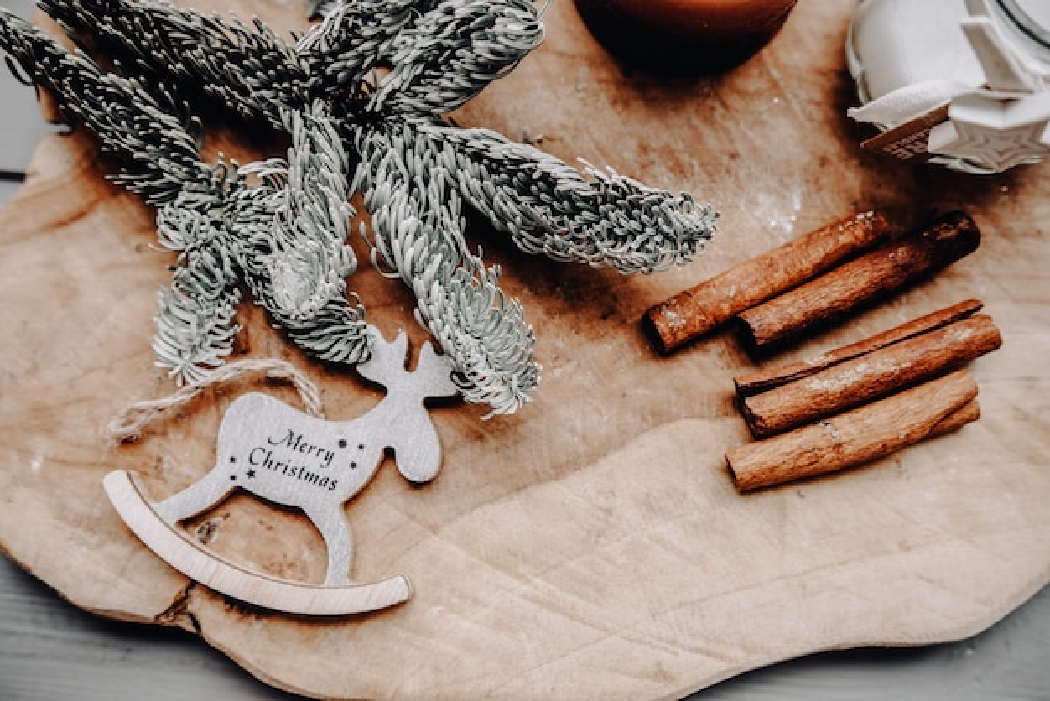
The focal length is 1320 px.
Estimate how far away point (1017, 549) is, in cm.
38.6
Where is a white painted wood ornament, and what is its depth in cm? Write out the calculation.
Position in the image: (302, 483)
Edges: (165, 560), (457, 389)
Size in the image = √((457 − 165)² + (560 − 389)²) = 338 px
Physical size ≈ 9.7 cm
Distance from the camera = focal length × physical size / size in the image = 1320 × 9.7 / 338 = 37.9 cm
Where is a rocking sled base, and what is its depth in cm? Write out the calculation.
Position in the image: (235, 574)
Edges: (108, 493), (403, 601)
Size in the image = √((403 − 108)² + (601 − 493)²) = 314 px
Physical size ≈ 8.8 cm
Distance from the camera = focal length × physical size / size in the image = 1320 × 8.8 / 314 = 37.0 cm
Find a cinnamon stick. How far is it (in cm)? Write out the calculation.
Position in the image: (871, 374)
Edges: (747, 421), (998, 331)
Size in the image = √((998 − 747)² + (421 − 331)²) = 267 px
Physical size ≈ 8.0 cm
Distance from the camera = focal length × physical size / size in the image = 1320 × 8.0 / 267 = 39.6 cm
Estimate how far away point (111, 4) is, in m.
0.38
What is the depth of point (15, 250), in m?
0.39
